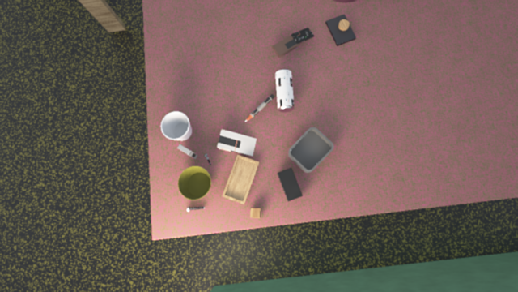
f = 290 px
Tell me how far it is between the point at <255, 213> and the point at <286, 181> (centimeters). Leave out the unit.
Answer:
13.8
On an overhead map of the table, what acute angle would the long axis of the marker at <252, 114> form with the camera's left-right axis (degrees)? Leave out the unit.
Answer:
44
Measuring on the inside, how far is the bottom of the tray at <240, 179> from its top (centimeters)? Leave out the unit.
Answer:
0.9
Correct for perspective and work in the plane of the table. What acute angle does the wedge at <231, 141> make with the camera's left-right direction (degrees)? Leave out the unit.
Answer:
12
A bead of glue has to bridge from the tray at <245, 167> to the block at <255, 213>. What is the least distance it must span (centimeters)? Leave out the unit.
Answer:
2.4
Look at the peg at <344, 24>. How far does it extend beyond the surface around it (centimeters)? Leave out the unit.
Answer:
1.1
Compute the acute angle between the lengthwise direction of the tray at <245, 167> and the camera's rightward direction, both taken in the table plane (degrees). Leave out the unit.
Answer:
71
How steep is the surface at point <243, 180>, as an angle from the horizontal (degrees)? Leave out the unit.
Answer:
0
